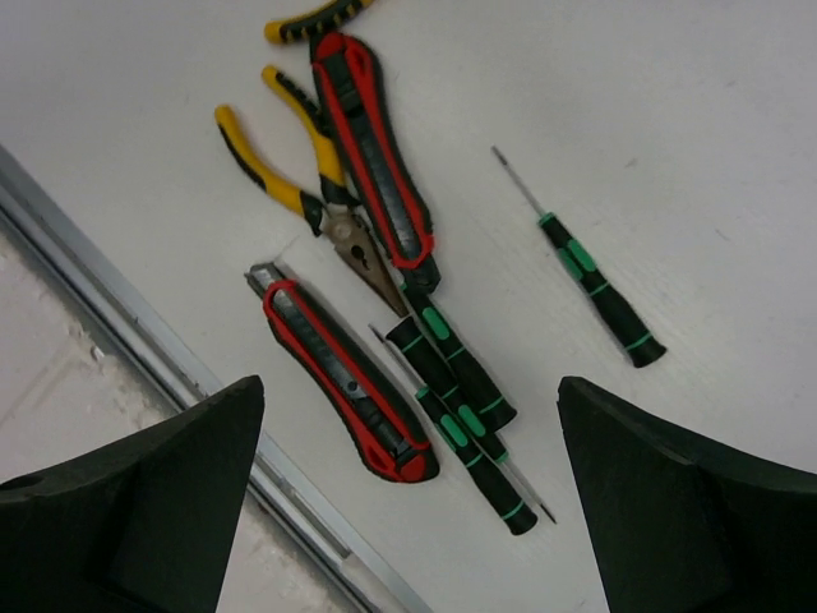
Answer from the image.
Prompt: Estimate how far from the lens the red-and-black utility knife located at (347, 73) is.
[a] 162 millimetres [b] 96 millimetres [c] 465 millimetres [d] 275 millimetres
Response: d

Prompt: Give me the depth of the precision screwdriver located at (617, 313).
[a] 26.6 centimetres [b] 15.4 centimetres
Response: a

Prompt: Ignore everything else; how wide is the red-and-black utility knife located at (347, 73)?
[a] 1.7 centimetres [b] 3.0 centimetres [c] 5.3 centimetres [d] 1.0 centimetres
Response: b

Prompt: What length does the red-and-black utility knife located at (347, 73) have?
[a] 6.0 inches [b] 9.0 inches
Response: a

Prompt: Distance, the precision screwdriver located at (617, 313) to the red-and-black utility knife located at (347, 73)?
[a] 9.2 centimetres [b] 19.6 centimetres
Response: b

